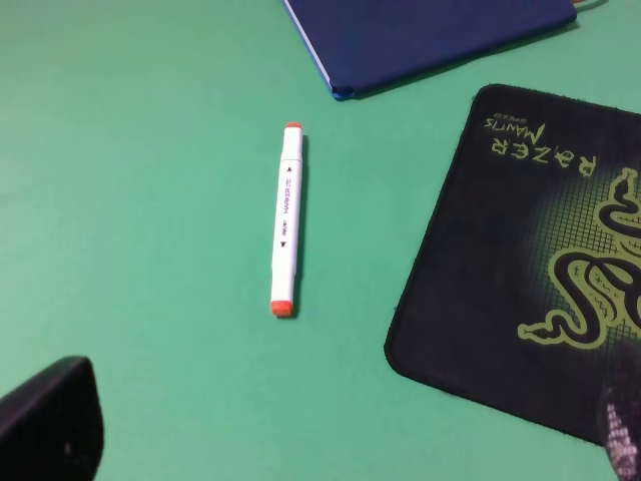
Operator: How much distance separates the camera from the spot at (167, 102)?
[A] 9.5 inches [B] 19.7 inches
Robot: B
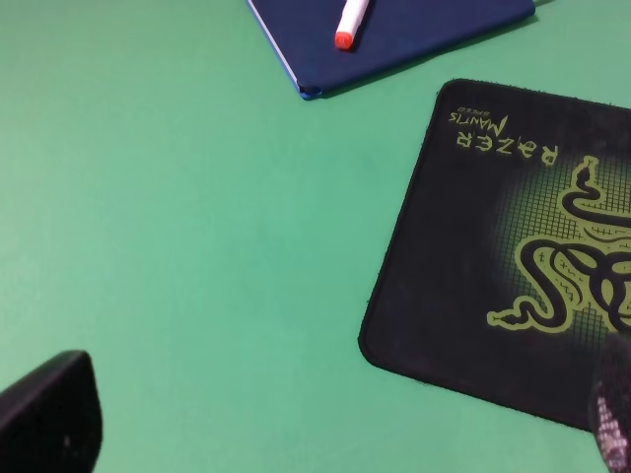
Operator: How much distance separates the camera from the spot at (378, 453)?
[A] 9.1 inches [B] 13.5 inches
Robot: B
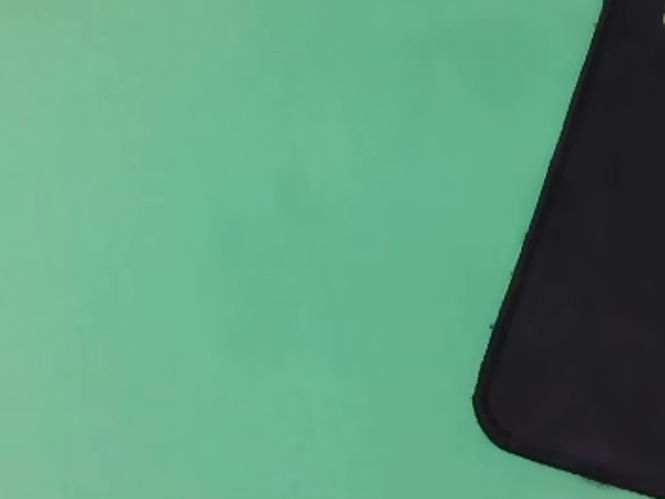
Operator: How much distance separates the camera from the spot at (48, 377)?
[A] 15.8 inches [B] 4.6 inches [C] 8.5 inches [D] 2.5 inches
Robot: A
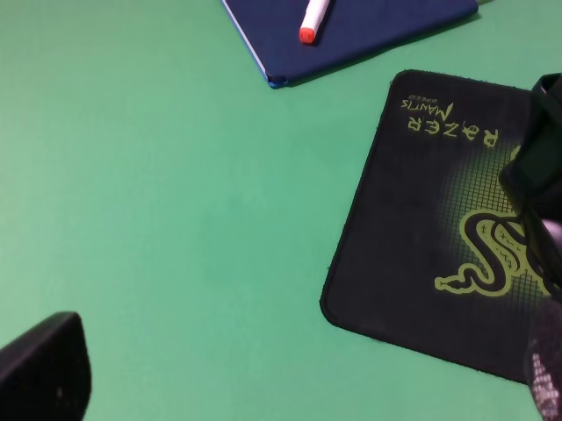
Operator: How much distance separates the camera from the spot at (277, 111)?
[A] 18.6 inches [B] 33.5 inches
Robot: A
